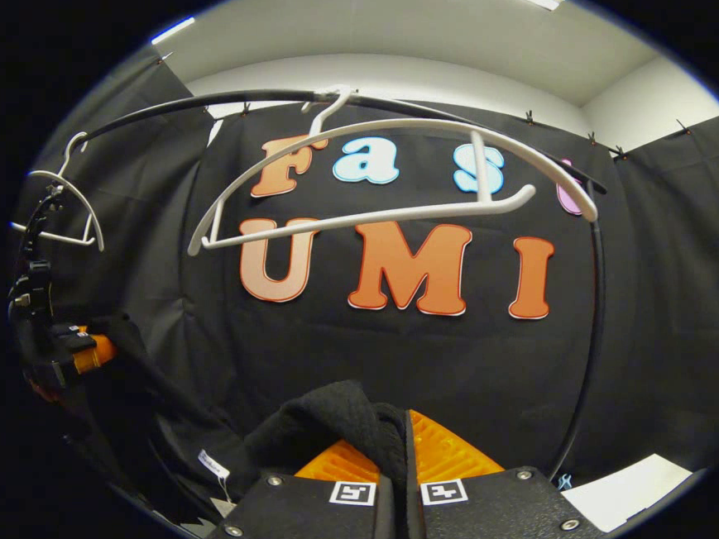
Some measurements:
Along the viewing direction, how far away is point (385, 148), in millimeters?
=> Around 883 mm
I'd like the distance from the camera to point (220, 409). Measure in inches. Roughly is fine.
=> Around 31 in
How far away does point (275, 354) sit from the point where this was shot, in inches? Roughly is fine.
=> Around 33 in
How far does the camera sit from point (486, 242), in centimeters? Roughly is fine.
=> Around 79 cm
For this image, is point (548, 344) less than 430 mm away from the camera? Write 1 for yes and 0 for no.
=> 0
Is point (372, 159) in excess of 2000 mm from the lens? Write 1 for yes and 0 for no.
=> 0
